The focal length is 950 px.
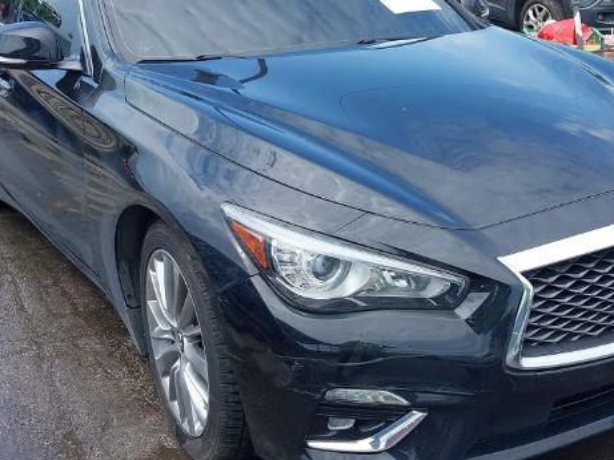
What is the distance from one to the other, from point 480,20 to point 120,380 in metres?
2.19

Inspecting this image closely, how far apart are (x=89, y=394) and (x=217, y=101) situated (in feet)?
4.20

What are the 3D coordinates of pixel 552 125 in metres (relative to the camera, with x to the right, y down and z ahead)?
(0.76, -0.32, 2.90)

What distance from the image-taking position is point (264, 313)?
8.13 ft

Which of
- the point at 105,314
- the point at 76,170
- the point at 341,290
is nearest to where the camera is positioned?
the point at 341,290

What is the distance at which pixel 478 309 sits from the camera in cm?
234

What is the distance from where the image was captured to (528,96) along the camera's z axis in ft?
10.2

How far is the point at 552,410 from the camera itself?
2456mm

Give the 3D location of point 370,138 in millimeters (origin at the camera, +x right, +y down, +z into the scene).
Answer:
(188, -268, 2785)

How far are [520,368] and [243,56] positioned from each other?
1.70 metres

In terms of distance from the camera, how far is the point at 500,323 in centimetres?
233

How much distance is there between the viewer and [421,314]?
7.73 feet

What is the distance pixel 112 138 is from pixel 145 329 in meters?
0.65

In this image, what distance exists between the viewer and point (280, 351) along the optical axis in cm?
245

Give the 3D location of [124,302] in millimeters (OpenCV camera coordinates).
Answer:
(-633, 252, 3395)

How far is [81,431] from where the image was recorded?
3.37 meters

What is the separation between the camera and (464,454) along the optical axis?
2.42 meters

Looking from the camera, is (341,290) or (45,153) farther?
(45,153)

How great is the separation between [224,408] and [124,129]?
102cm

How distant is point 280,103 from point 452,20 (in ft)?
4.49

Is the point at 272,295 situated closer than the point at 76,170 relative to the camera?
Yes

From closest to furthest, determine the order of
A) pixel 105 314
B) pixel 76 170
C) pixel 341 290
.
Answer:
pixel 341 290, pixel 76 170, pixel 105 314

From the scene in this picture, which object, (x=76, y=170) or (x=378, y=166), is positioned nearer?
(x=378, y=166)
